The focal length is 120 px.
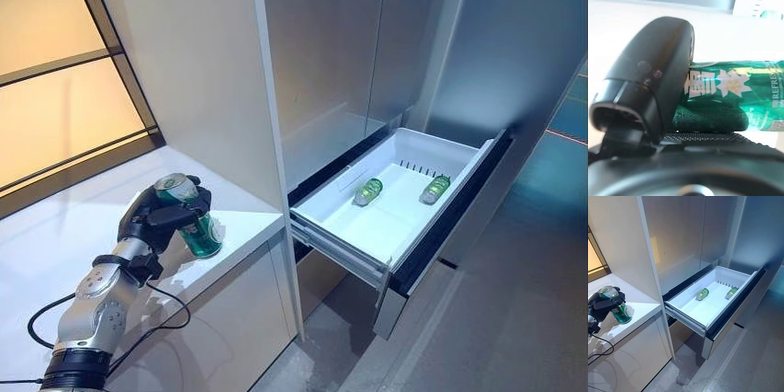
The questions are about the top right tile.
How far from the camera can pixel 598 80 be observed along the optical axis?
34.6 centimetres

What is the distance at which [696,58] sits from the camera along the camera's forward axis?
27.6 cm

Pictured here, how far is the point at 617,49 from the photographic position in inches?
11.40

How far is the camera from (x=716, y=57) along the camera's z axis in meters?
0.269

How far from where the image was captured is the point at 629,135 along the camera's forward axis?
53 mm

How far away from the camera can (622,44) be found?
28.1 cm
